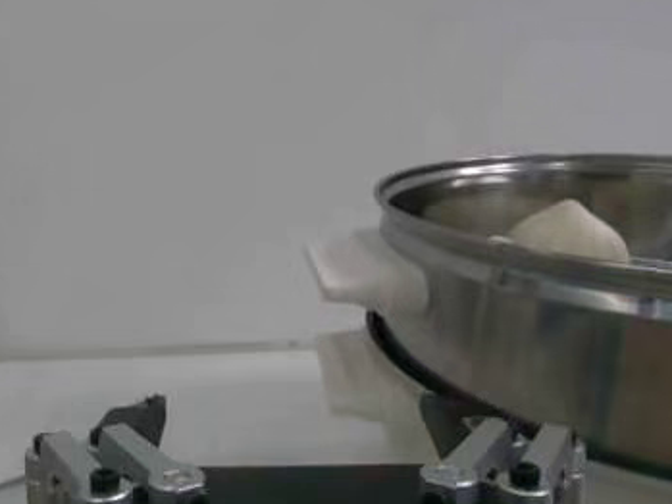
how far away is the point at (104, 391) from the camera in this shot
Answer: about 56.6 cm
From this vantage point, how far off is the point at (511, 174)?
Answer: about 44.5 cm
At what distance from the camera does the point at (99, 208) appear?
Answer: about 60.2 cm
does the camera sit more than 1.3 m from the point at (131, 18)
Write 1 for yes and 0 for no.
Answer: 0
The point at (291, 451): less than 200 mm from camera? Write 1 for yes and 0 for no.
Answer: 0
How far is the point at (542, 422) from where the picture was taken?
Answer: about 24.3 cm
